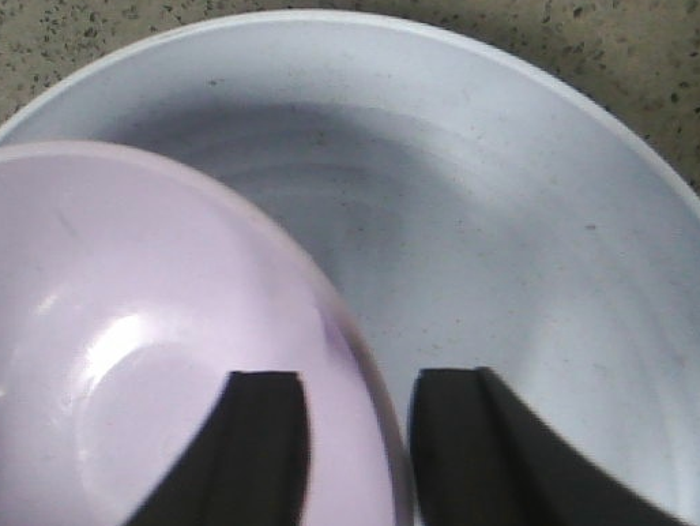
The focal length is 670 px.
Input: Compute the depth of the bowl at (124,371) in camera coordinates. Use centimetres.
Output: about 18.4 centimetres
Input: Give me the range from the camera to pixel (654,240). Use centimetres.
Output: about 15.8 centimetres
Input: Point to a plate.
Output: (533,207)
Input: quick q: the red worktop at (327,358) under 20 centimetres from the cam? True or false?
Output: red worktop not found
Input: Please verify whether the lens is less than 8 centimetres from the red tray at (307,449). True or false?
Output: red tray not visible
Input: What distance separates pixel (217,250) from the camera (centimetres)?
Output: about 15.8 centimetres
